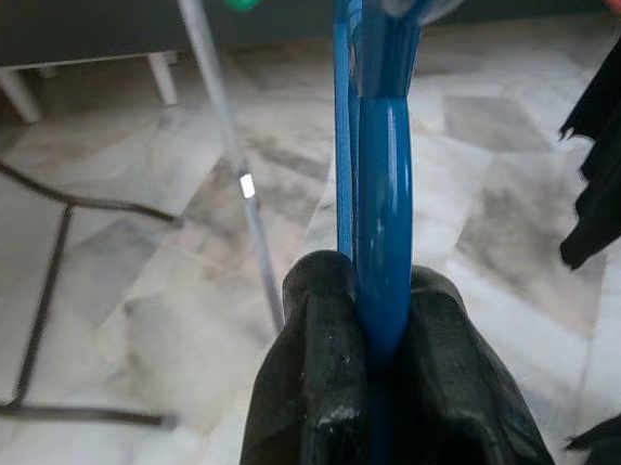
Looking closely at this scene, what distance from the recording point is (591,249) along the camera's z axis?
2.487 feet

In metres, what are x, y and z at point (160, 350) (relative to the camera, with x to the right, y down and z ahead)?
(-0.273, 0.216, 0.809)

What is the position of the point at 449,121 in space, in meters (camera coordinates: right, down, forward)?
(0.382, -0.304, 1.192)

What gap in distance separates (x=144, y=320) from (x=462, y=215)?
0.706m

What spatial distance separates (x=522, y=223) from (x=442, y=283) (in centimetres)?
100.0

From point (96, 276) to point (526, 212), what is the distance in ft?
3.085

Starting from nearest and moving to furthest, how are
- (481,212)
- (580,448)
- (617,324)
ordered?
(580,448) < (617,324) < (481,212)

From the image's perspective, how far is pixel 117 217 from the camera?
3.271ft

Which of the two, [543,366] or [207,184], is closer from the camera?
[543,366]

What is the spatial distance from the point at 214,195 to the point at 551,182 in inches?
31.97

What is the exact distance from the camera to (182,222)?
983 mm

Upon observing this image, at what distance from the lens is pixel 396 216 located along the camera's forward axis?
0.066m

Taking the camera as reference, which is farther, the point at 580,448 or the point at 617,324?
the point at 617,324

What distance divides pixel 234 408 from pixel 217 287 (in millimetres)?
239

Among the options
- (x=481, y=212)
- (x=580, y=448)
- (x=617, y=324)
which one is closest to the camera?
(x=580, y=448)

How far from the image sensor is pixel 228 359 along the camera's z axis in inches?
31.37

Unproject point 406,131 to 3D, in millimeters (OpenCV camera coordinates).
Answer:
(15, -16, 68)

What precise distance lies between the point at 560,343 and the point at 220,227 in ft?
2.371

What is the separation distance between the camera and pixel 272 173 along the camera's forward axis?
3.541 feet

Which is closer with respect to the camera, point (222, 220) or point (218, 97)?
point (218, 97)

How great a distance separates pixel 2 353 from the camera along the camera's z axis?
0.812 meters

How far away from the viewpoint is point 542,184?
40.91 inches

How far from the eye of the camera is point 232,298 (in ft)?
2.843
